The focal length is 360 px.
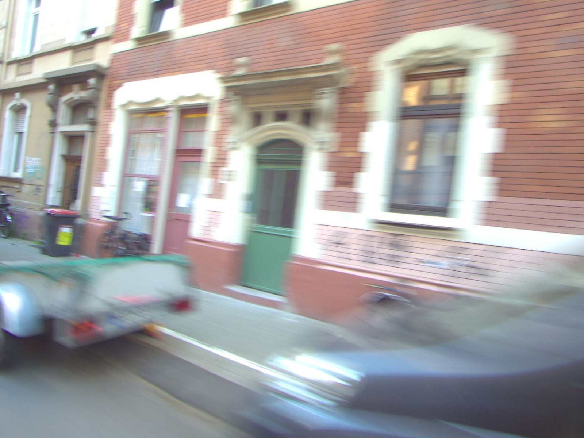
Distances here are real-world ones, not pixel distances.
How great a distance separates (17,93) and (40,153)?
267 centimetres

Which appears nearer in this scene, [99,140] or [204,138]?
[204,138]

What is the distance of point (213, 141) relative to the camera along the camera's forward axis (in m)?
7.06

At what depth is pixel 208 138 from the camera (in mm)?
7126

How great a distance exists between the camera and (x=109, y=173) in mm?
8696

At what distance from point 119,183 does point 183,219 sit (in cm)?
231

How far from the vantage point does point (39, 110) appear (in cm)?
1066

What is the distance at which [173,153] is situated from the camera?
7.95 meters

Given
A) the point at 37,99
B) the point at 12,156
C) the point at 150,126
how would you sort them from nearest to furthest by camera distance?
1. the point at 150,126
2. the point at 37,99
3. the point at 12,156

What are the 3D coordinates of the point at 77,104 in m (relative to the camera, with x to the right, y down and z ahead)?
(-6.19, -3.09, 10.07)

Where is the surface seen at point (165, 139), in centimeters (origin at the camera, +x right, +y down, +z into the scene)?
(-287, -165, 781)

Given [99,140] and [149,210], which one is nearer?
[149,210]

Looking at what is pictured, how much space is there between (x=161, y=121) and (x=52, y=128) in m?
3.89

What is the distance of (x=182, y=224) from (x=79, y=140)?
5064 millimetres

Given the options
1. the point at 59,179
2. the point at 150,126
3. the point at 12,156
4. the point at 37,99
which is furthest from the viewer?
the point at 12,156

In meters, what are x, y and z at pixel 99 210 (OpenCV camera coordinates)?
(-4.88, -0.20, 8.74)

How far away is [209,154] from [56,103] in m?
6.07

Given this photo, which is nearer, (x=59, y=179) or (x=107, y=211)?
(x=107, y=211)

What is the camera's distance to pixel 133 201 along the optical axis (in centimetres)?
886

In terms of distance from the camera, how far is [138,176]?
27.9ft

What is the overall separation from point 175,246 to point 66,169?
4.95 metres

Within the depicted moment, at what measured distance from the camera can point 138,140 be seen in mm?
9064

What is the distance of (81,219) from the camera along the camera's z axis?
356 inches
